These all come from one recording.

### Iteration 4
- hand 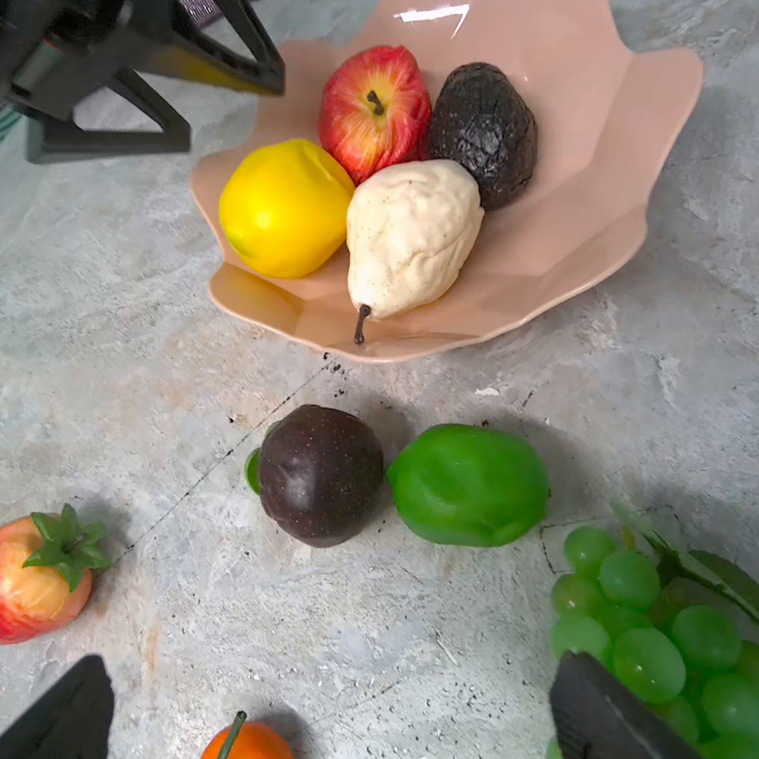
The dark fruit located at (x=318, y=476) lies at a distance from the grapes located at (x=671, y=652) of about 0.127 meters.
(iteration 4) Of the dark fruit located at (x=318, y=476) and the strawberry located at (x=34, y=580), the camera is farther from the strawberry.

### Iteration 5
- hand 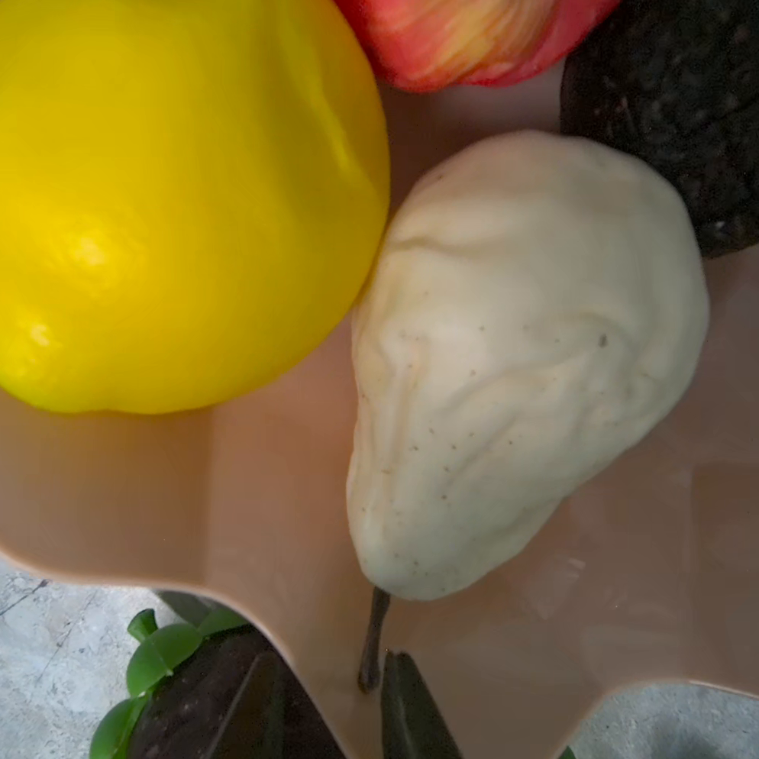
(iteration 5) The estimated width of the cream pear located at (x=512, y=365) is 0.053 meters.
